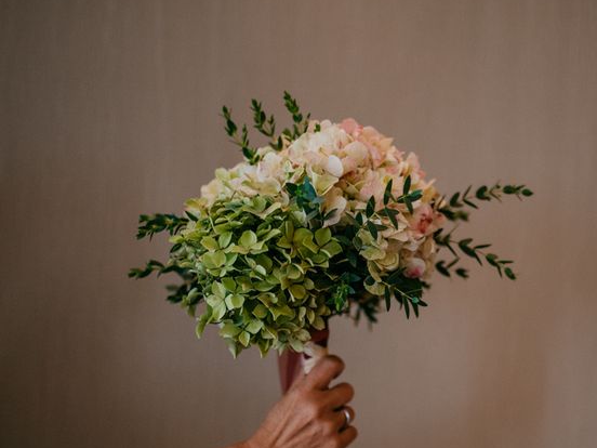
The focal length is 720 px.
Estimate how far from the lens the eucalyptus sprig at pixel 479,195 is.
Approx. 0.719 m
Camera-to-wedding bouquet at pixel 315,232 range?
Approx. 0.630 m
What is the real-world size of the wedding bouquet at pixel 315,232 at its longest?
Approx. 0.362 m
